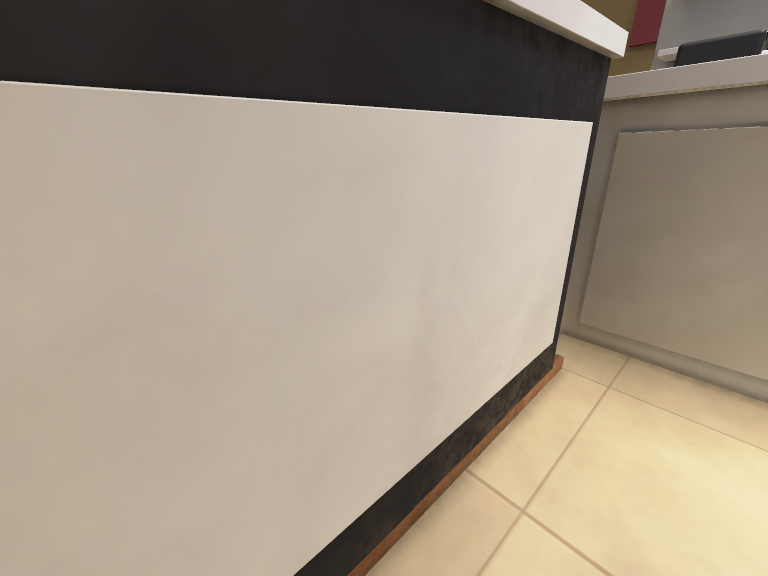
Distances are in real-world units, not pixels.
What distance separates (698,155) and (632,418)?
79.1 cm

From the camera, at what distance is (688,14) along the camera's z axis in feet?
5.02

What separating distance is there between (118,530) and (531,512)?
0.77m

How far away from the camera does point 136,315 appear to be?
0.28 m

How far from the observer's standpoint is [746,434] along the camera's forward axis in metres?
0.93

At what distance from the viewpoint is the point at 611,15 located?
236.5 cm

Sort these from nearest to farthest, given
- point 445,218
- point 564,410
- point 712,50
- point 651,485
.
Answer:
point 445,218
point 651,485
point 564,410
point 712,50

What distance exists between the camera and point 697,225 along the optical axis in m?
1.03

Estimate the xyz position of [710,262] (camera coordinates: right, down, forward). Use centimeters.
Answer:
(99.4, -7.8, 103.6)

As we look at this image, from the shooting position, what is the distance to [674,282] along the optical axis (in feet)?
3.65

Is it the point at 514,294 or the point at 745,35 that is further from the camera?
the point at 745,35

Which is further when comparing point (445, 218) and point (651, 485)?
point (651, 485)

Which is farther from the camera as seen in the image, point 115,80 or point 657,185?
point 657,185

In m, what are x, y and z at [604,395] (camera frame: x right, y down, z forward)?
(0.710, 0.346, 1.094)

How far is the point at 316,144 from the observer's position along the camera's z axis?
13.67 inches

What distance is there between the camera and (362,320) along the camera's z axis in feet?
1.51

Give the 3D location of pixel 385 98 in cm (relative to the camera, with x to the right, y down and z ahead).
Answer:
(0.2, -22.1, 39.7)

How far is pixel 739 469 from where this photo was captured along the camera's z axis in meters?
0.84

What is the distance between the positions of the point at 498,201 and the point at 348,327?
37.4 centimetres

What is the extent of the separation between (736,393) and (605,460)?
0.61 m

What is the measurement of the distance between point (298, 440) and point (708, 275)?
1.29 meters

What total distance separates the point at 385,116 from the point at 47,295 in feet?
1.16

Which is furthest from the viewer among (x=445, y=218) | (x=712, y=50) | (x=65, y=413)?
(x=712, y=50)
